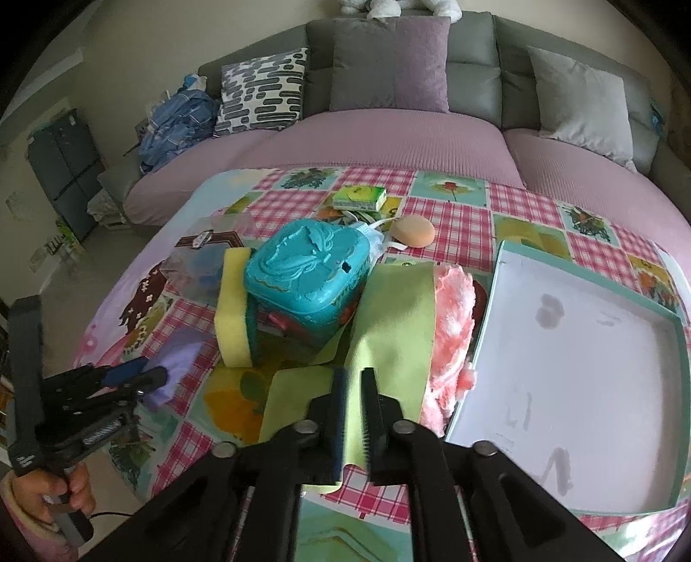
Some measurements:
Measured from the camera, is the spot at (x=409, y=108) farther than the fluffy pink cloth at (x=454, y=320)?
Yep

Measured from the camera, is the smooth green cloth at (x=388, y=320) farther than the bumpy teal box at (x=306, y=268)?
Nope

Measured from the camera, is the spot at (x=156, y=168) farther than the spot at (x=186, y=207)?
Yep

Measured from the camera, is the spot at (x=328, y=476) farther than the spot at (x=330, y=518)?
Nope

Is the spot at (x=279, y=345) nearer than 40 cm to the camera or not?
Yep

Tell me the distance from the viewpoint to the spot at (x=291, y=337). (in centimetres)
24.0 cm

